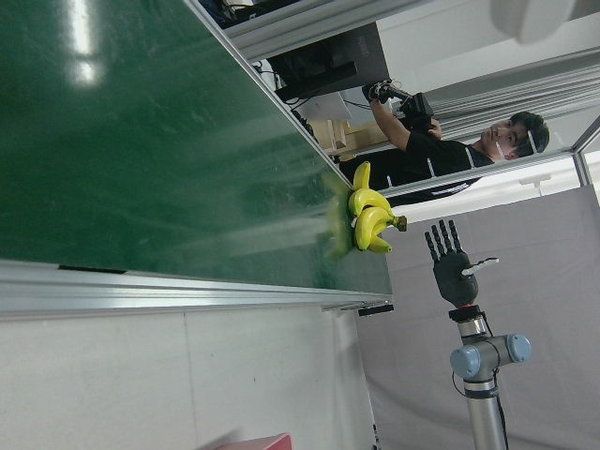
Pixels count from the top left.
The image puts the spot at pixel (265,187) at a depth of 0.485 meters.
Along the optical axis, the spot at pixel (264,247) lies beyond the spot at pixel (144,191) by 0.184 meters.
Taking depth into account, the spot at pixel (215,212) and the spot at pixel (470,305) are 1.112 meters apart.
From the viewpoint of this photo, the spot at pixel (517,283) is 1.561 meters away.
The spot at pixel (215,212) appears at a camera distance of 0.353 meters.
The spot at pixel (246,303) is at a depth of 0.377 meters.
